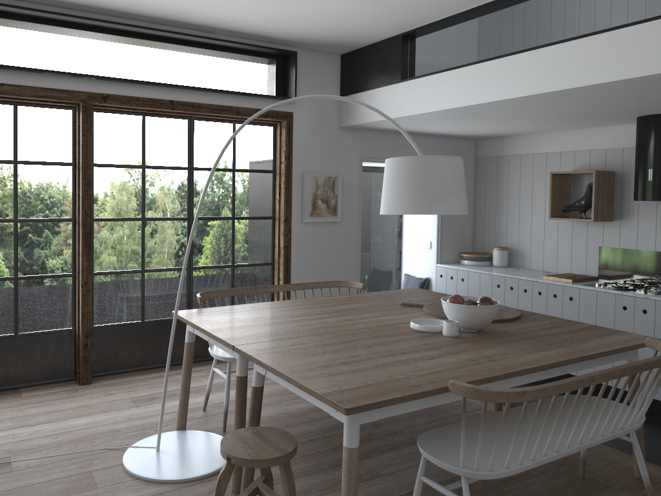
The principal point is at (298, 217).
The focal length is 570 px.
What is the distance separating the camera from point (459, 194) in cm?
282

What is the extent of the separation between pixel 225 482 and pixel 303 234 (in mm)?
3214

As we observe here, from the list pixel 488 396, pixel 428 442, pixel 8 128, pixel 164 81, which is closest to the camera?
pixel 488 396

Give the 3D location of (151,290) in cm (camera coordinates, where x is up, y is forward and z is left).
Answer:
(-62, 480, 123)

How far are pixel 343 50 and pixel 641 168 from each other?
2.72m

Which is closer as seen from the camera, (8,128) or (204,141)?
(8,128)

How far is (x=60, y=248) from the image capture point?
4.42 meters

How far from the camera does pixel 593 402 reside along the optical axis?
2.88m

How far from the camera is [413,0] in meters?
3.96

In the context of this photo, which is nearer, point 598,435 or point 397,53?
point 598,435

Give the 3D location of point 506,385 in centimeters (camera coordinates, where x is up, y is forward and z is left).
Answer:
(-74, 250, -92)

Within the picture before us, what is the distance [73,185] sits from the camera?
444 cm

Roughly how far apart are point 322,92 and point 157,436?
3369 mm

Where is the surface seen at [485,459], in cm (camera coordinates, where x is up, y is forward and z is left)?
(-95, 223, -74)

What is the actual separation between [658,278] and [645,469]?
2614 millimetres

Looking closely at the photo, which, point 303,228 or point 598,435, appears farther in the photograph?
point 303,228

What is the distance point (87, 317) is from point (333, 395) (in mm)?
2896

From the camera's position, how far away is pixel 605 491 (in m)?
2.90

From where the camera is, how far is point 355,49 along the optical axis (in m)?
5.30

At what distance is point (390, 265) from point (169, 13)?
3.80m

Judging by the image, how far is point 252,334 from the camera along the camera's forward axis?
118 inches

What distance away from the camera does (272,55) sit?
17.3ft

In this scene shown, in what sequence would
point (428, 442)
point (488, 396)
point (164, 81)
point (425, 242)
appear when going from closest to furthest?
point (488, 396) < point (428, 442) < point (164, 81) < point (425, 242)
